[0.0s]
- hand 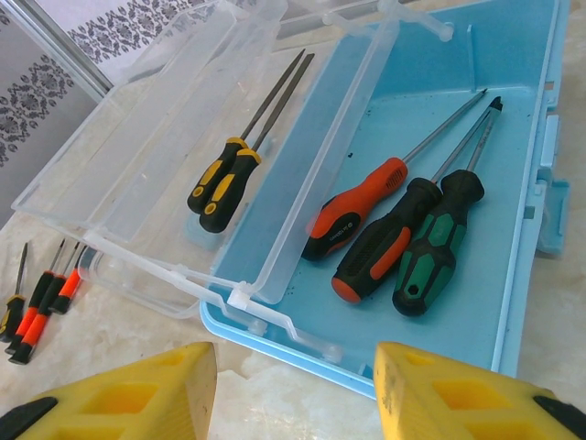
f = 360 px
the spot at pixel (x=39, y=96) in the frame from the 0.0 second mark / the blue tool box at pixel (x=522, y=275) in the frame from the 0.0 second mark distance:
82.4 centimeters.
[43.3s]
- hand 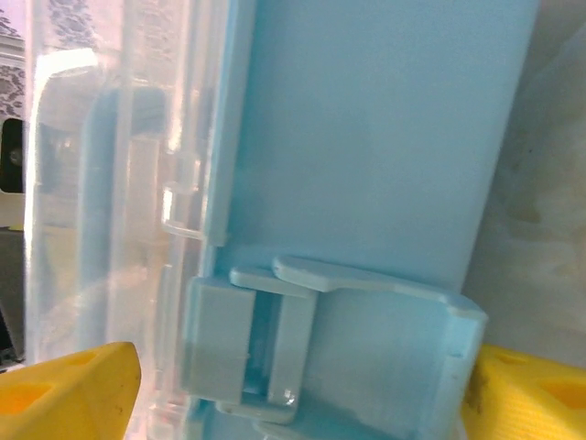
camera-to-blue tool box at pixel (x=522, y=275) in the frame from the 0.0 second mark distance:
14.2 centimeters.
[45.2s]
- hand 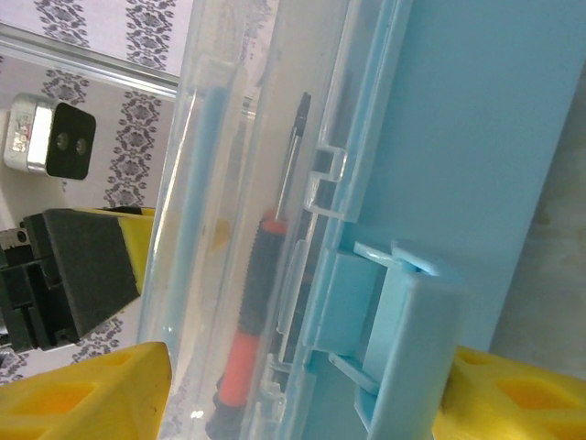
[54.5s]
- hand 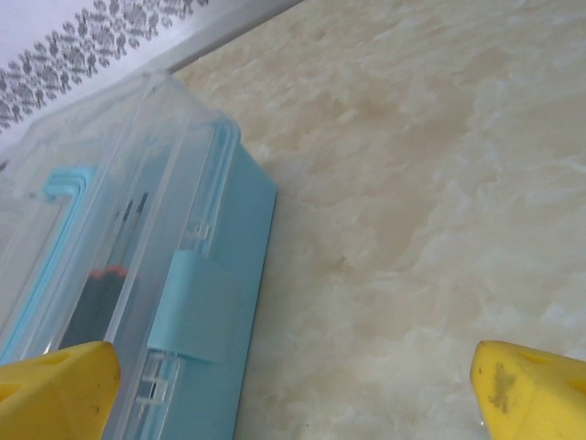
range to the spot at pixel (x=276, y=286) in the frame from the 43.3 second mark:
7.9 centimeters.
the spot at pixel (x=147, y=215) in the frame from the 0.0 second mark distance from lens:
20.5 centimeters.
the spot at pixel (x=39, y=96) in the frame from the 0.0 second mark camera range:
67.4 centimeters.
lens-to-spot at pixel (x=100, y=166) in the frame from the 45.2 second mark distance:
67.7 centimeters.
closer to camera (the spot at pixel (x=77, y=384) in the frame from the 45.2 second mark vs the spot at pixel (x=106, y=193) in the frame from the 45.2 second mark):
The spot at pixel (x=77, y=384) in the frame from the 45.2 second mark.
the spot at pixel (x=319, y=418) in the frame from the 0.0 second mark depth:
21.0 centimeters.
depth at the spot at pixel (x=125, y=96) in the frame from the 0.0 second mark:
64.3 centimeters.
